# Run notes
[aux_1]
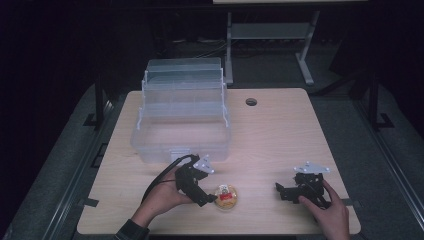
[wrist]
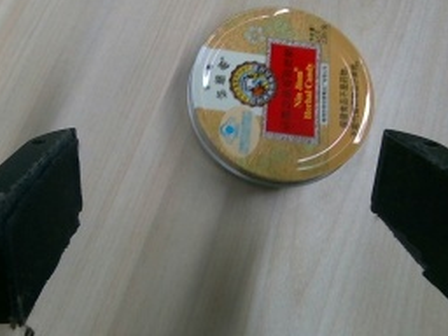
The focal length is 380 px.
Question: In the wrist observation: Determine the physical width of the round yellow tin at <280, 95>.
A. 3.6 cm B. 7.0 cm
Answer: B

